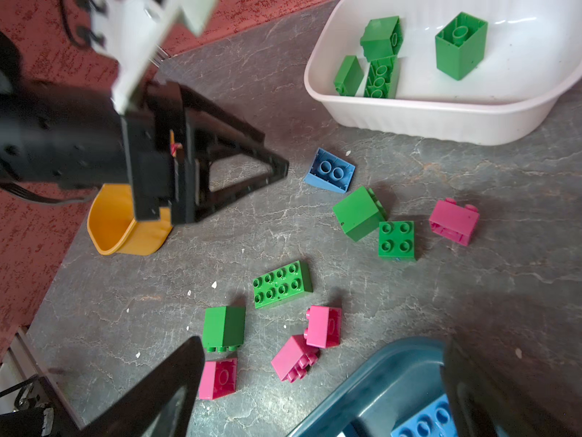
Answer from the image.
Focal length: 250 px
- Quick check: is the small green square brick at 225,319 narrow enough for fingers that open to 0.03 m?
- No
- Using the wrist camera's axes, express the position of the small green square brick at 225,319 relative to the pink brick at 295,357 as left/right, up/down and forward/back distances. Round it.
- 0.08 m left, then 0.01 m up, then 0.05 m forward
